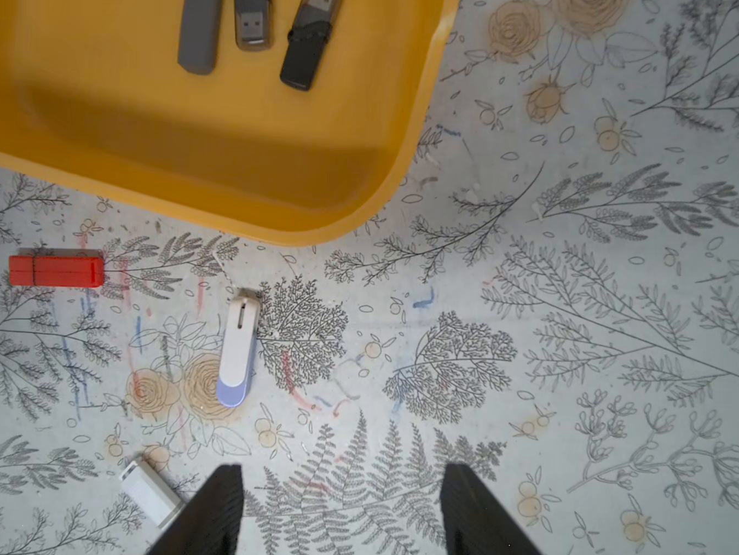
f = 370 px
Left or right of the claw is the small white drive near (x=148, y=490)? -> left
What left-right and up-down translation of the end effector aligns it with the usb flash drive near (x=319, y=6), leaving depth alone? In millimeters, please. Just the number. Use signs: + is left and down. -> [+14, -119]
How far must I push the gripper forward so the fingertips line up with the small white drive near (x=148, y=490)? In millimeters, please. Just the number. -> 81
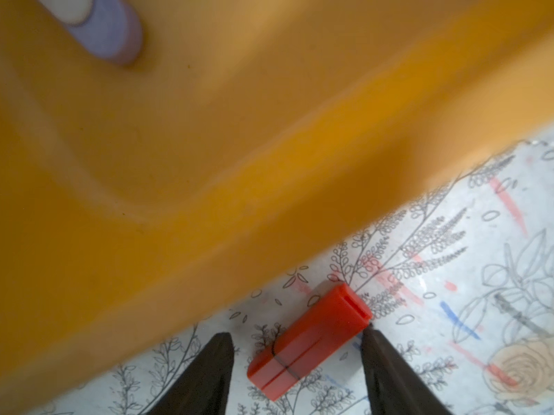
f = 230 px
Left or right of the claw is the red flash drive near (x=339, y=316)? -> right
